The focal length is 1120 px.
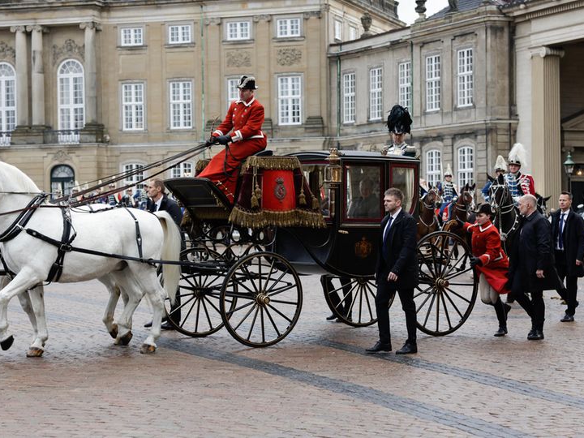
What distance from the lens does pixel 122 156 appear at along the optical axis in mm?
60955

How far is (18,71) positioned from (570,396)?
54.7 m

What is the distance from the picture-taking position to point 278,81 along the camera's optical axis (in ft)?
190

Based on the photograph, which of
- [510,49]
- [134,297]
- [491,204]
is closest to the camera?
[134,297]

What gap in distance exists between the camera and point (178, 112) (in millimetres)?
59772

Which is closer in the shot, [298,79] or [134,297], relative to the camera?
[134,297]

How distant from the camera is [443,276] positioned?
571 inches

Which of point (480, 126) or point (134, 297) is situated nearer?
point (134, 297)

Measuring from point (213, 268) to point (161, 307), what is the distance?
2.76 ft

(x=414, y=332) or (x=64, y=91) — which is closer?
(x=414, y=332)

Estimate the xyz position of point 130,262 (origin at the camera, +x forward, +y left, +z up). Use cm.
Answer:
(1326, 192, -51)

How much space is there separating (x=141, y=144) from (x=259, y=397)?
5129 centimetres

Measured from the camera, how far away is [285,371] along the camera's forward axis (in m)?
11.5

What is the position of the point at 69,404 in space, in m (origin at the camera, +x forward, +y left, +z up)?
(9.66, 1.92, -1.60)

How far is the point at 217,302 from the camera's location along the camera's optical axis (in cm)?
1792

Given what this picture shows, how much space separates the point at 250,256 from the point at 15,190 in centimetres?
281

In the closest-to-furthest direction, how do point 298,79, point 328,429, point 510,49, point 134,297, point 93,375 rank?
1. point 328,429
2. point 93,375
3. point 134,297
4. point 510,49
5. point 298,79

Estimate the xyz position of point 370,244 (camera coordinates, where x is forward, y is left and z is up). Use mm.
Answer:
(14158, -991, -323)

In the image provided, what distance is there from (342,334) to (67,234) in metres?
3.98

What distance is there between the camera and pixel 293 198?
1348 cm

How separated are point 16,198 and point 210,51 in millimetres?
46353

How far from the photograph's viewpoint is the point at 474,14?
4489cm

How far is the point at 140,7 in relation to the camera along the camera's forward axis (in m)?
59.4
